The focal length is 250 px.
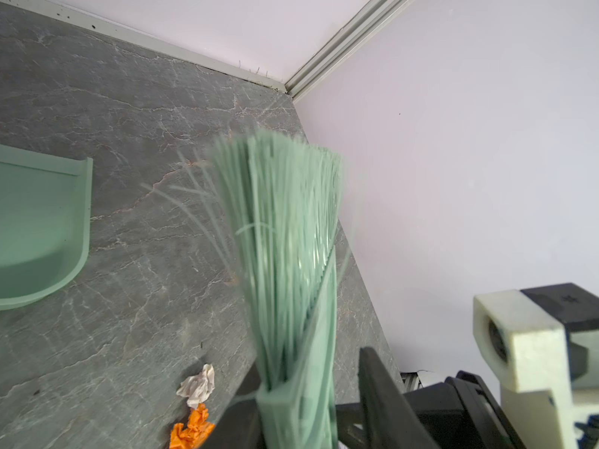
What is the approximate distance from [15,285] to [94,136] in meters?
0.14

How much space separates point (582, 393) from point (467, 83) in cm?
49.4

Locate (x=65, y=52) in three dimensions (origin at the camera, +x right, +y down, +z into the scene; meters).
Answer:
(-0.236, -0.163, 0.268)

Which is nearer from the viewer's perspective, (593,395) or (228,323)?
(593,395)

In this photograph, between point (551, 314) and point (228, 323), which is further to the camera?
point (228, 323)

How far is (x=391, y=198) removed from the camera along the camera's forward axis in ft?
1.83

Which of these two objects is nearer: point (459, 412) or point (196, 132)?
point (459, 412)

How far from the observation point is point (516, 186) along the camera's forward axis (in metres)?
0.43

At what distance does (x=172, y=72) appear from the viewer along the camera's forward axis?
1.166ft

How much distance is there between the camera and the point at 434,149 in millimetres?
491

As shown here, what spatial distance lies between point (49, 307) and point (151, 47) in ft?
1.04

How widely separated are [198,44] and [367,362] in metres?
0.50

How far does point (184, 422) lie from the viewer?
24.2 cm

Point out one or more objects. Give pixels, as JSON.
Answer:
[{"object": "matching brush", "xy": [282, 232]}]

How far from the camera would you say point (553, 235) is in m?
0.42

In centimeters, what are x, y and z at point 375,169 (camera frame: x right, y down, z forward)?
(17.5, -11.6, 56.3)

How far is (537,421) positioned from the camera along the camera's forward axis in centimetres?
11.3

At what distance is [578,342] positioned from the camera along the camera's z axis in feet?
0.30
